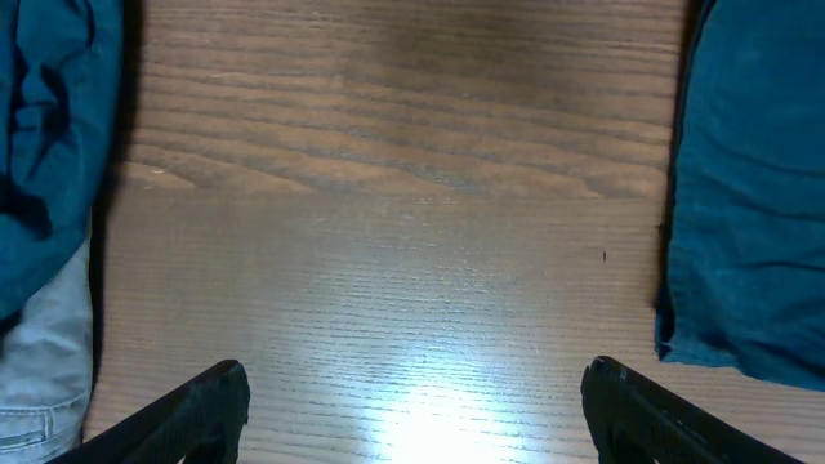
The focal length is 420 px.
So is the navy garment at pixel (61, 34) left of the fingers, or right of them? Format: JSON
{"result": "left"}
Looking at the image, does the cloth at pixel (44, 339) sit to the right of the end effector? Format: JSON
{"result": false}
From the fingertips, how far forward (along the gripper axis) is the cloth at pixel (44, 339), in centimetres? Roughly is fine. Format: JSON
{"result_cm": 12}
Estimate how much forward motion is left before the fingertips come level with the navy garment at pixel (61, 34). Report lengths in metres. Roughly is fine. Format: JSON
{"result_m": 0.18}
